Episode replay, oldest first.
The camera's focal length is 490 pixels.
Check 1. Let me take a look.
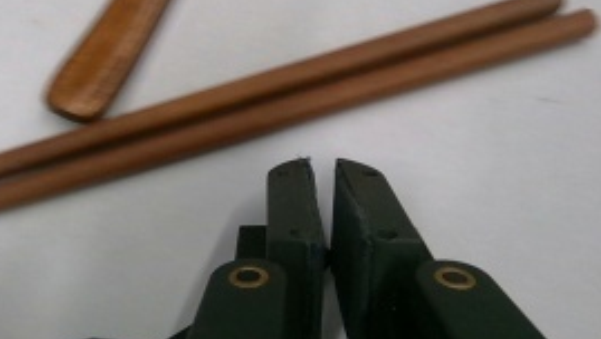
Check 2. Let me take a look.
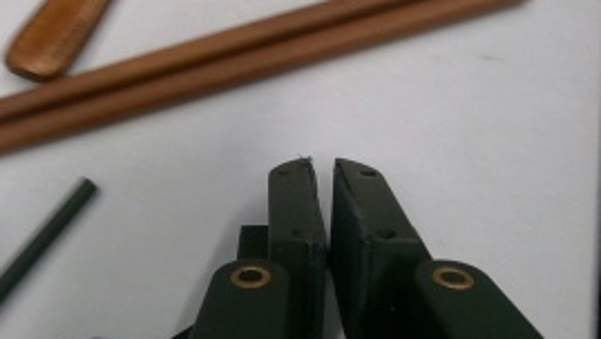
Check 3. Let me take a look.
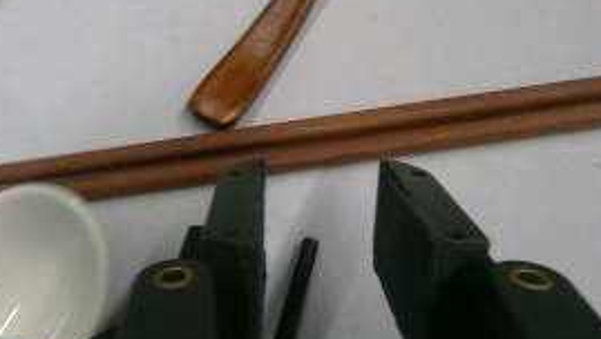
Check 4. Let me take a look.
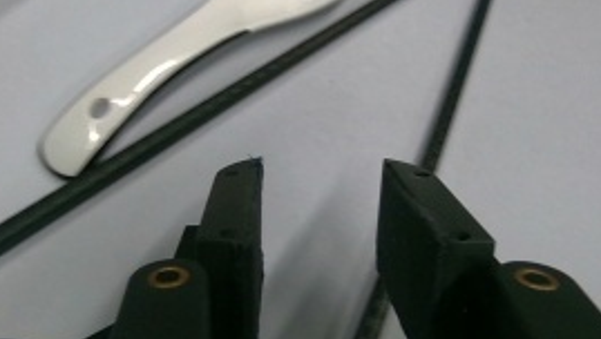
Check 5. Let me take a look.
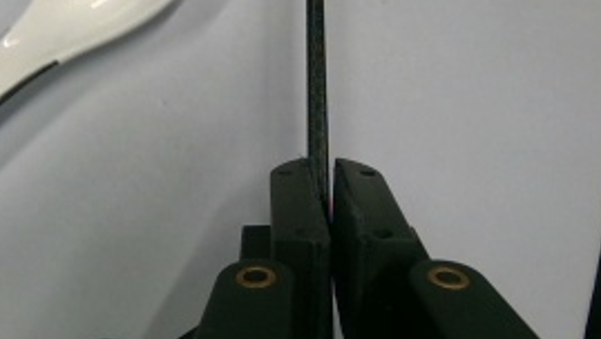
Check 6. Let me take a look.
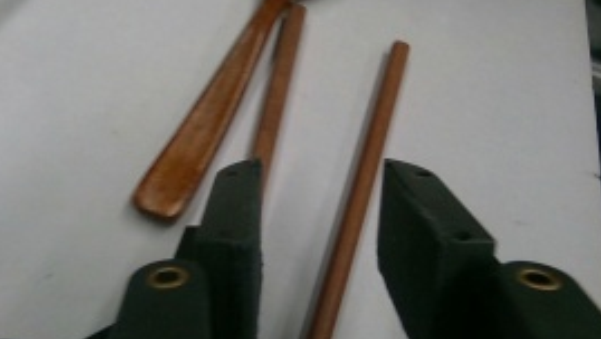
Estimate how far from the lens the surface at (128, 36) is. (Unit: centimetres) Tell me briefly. Approximately 18.5 cm.
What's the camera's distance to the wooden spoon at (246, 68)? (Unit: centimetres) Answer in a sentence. The depth is 17.9 cm.
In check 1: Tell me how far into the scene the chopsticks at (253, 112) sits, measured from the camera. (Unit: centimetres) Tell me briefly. 12.2 cm or so.
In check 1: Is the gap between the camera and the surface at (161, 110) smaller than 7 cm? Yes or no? No.
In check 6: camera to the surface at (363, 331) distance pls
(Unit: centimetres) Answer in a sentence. That's 14.1 cm.
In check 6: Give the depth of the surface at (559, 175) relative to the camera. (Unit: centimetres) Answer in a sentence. It's about 18.9 cm away.
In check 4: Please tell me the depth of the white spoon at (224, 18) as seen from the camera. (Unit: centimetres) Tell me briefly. Estimated at 14.9 cm.
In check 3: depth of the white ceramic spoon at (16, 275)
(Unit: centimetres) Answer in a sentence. It's 10.6 cm away.
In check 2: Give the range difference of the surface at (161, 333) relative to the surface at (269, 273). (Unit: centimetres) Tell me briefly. Just about 3.4 cm.
